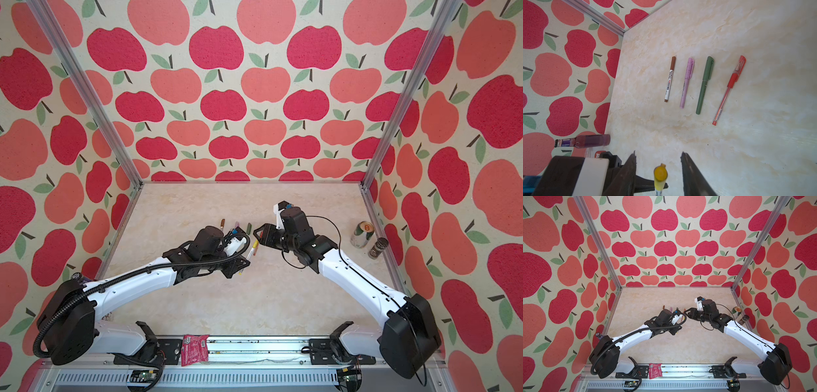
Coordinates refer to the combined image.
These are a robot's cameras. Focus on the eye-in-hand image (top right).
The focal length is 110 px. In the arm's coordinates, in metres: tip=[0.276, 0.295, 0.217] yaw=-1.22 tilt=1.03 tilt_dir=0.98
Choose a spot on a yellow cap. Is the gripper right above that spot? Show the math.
Yellow cap: pixel (660, 175)
Where the gripper would land: (724, 142)
Gap right in the picture ~ 0.002 m
Gap up in the picture ~ -0.010 m
Picture right, in the arm's axes = (cos(yaw), sin(yaw)) = (cos(-1.22), sin(-1.22)) = (0.344, -0.939)
Picture up, in the arm's axes = (-sin(yaw), cos(yaw)) = (0.939, 0.344)
Move = gap right * picture right + gap up * picture up = 0.002 * (0.344, -0.939) + (-0.010) * (0.939, 0.344) = (-0.009, -0.005) m
Goal = tip + move = (0.276, 0.295) + (-0.009, -0.005) = (0.267, 0.290) m
Length of the move = sqrt((-0.009)**2 + (-0.005)**2) = 0.010 m
Lined up (within 0.02 m)? 0.010 < 0.02, so yes
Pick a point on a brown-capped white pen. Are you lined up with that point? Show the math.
Brown-capped white pen: pixel (670, 79)
Where the gripper would land: (724, 142)
Gap right in the picture ~ -0.128 m
Gap up in the picture ~ 0.174 m
Picture right, in the arm's axes = (cos(yaw), sin(yaw)) = (cos(-1.22), sin(-1.22)) = (0.344, -0.939)
Picture up, in the arm's axes = (-sin(yaw), cos(yaw)) = (0.939, 0.344)
Move = gap right * picture right + gap up * picture up = -0.128 * (0.344, -0.939) + 0.174 * (0.939, 0.344) = (0.119, 0.180) m
Goal = tip + move = (0.276, 0.295) + (0.119, 0.180) = (0.395, 0.475) m
Length of the move = sqrt(0.119**2 + 0.180**2) = 0.216 m
Lined up (within 0.02 m)? 0.216 >= 0.02, so no
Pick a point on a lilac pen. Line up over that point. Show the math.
Lilac pen: pixel (687, 83)
Where the gripper would land: (724, 142)
Gap right in the picture ~ -0.070 m
Gap up in the picture ~ 0.145 m
Picture right, in the arm's axes = (cos(yaw), sin(yaw)) = (cos(-1.22), sin(-1.22)) = (0.344, -0.939)
Picture up, in the arm's axes = (-sin(yaw), cos(yaw)) = (0.939, 0.344)
Move = gap right * picture right + gap up * picture up = -0.070 * (0.344, -0.939) + 0.145 * (0.939, 0.344) = (0.112, 0.116) m
Goal = tip + move = (0.276, 0.295) + (0.112, 0.116) = (0.388, 0.411) m
Length of the move = sqrt(0.112**2 + 0.116**2) = 0.161 m
Lined up before moving (within 0.02 m)? 0.161 >= 0.02, so no
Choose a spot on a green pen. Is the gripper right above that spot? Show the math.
Green pen: pixel (704, 84)
Where the gripper would land: (724, 142)
Gap right in the picture ~ -0.021 m
Gap up in the picture ~ 0.126 m
Picture right, in the arm's axes = (cos(yaw), sin(yaw)) = (cos(-1.22), sin(-1.22)) = (0.344, -0.939)
Picture up, in the arm's axes = (-sin(yaw), cos(yaw)) = (0.939, 0.344)
Move = gap right * picture right + gap up * picture up = -0.021 * (0.344, -0.939) + 0.126 * (0.939, 0.344) = (0.111, 0.063) m
Goal = tip + move = (0.276, 0.295) + (0.111, 0.063) = (0.387, 0.358) m
Length of the move = sqrt(0.111**2 + 0.063**2) = 0.128 m
Lined up (within 0.02 m)? 0.128 >= 0.02, so no
